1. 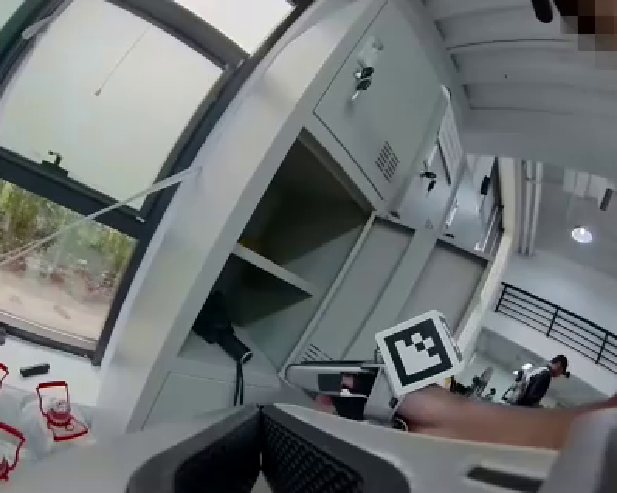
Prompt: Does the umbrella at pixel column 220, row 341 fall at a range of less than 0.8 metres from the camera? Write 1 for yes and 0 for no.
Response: 1

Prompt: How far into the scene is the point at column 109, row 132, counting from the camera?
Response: 0.673 metres

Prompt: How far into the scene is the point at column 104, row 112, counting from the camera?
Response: 0.645 metres

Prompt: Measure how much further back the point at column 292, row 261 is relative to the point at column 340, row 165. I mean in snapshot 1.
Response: 0.216 metres

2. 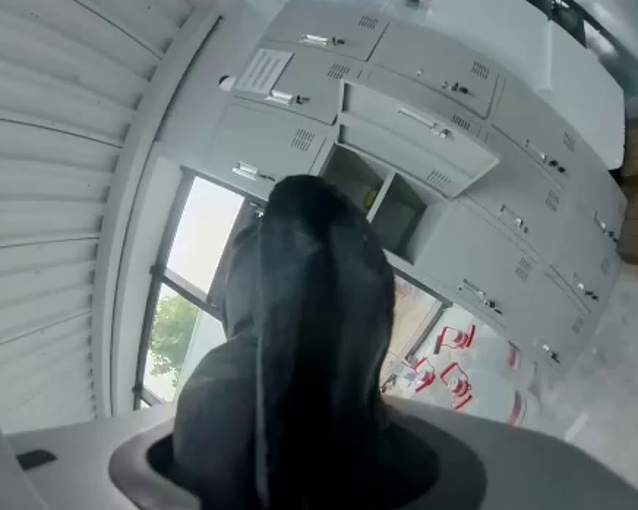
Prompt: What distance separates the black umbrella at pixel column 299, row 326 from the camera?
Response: 0.061 metres

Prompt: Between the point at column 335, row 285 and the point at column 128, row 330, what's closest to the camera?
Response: The point at column 335, row 285

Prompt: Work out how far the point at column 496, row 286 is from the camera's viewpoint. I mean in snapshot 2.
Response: 0.669 metres

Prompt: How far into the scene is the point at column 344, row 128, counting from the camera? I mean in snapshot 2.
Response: 0.649 metres

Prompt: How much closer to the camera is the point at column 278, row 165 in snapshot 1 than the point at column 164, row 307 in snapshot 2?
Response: 1.359 metres

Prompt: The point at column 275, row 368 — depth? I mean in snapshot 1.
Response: 0.492 metres

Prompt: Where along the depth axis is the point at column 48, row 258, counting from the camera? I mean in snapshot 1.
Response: 0.594 metres

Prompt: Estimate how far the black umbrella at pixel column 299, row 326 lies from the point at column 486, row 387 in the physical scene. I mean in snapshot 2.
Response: 1.098 metres

